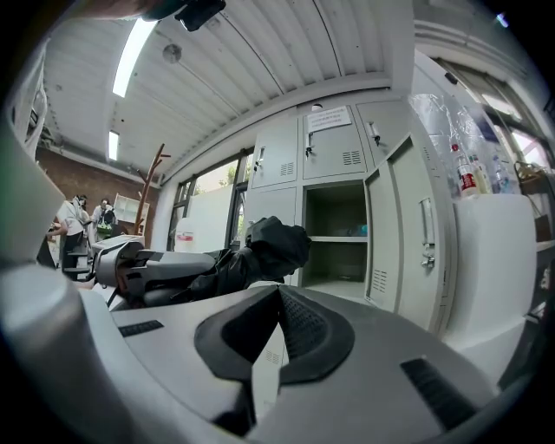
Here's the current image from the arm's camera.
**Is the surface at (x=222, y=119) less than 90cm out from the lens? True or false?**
False.

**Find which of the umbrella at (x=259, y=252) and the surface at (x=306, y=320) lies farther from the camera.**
The umbrella at (x=259, y=252) is the more distant one.

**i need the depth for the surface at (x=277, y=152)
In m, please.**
It's 0.656m away.

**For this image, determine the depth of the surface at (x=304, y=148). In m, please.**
The depth is 0.574m.

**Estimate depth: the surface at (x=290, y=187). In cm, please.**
It's 57.0cm away.

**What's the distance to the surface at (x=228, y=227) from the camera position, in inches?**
71.5in.

